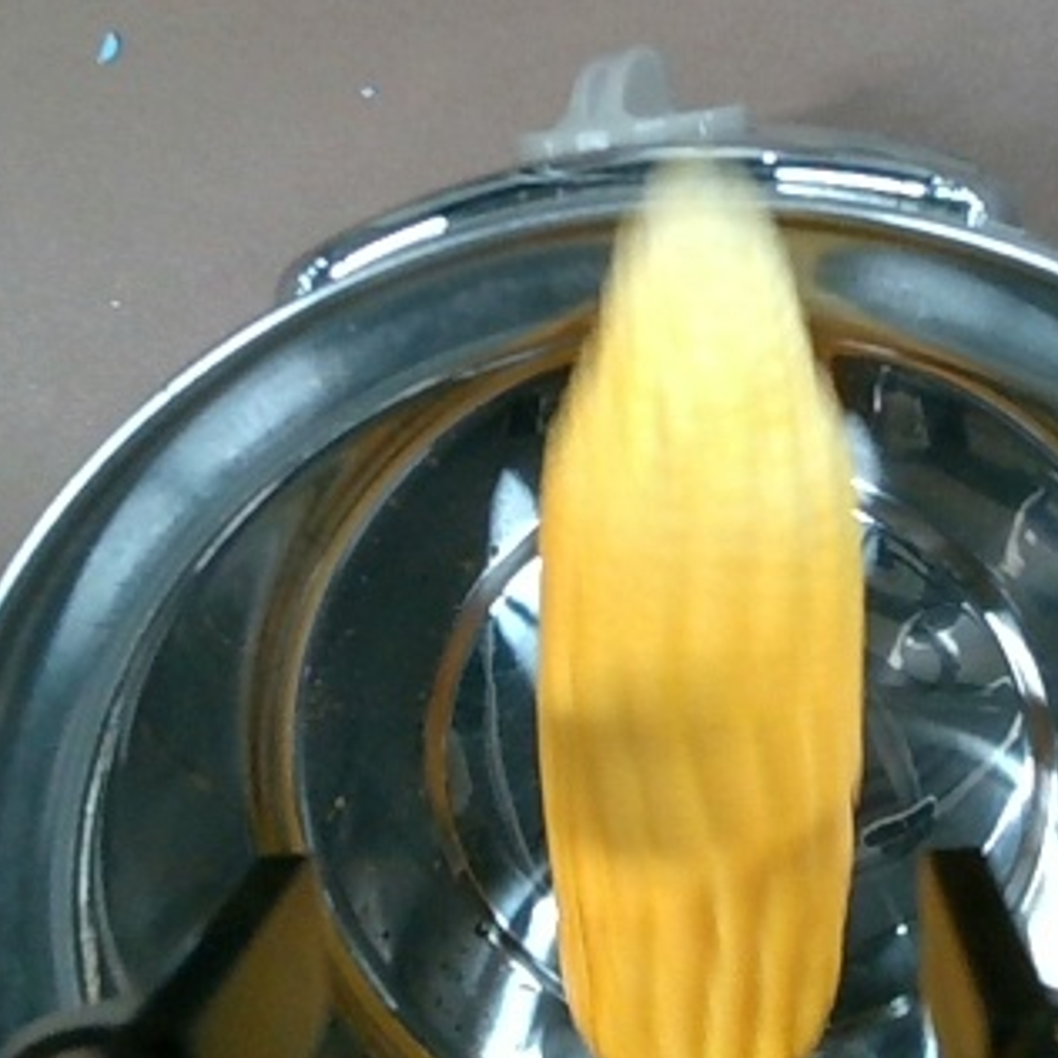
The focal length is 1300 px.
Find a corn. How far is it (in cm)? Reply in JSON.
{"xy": [694, 681], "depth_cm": 17.7}
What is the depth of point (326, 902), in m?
0.219
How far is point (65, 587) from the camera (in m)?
0.169
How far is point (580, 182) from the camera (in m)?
0.161
